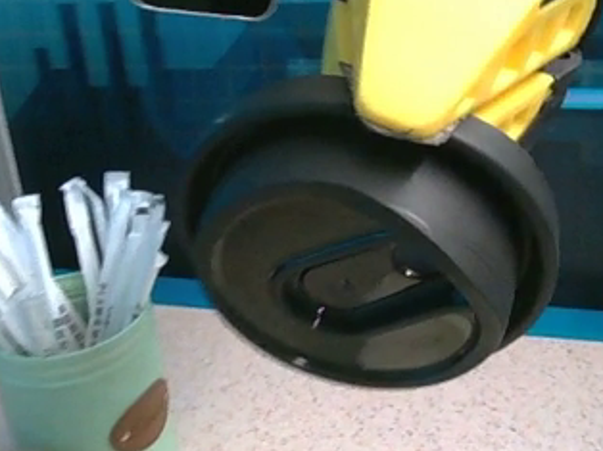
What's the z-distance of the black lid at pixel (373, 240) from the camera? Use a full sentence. Seen from the camera, the black lid at pixel (373, 240) lies at a depth of 15.2 cm.
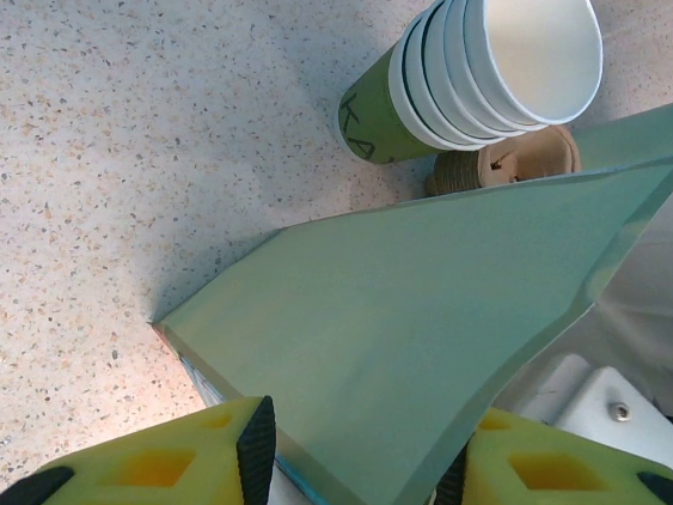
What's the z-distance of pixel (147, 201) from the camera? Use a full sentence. Seen from the camera, pixel (147, 201) lies at a depth of 30.0 cm.
